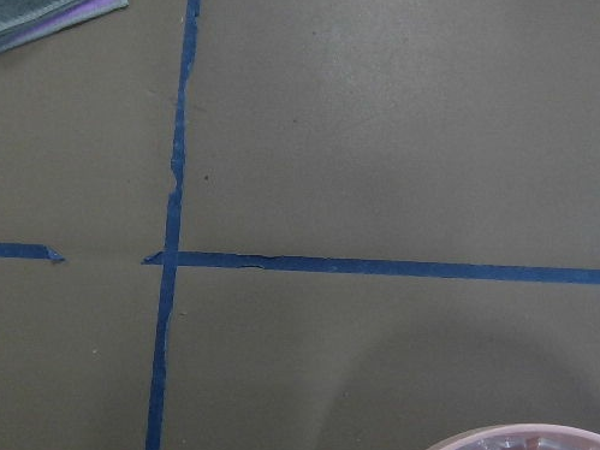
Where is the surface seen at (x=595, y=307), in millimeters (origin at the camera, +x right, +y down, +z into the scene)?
(201, 56, 372)

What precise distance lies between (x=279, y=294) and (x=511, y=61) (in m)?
0.236

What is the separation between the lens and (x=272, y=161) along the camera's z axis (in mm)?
395

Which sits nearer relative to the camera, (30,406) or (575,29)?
(30,406)

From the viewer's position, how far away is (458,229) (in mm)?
384

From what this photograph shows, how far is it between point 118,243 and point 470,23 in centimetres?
29.8

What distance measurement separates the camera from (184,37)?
41.1cm

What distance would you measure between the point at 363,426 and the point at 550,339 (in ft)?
0.454

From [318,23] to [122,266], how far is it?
0.224 m

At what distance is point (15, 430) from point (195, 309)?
0.469 feet

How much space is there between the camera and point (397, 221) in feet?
1.266

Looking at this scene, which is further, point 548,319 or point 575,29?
point 575,29

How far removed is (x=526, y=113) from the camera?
0.394 m

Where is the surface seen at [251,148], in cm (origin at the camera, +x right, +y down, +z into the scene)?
(-3.4, -5.4, 39.7)

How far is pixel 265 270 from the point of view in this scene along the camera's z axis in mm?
384

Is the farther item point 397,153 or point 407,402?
point 397,153

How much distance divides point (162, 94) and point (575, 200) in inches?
11.87

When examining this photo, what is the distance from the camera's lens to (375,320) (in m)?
0.376

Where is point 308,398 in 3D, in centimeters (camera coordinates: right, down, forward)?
(0.6, 11.6, 37.0)

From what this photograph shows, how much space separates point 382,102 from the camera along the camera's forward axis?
39.9 centimetres

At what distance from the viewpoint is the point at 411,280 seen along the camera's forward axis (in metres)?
0.380
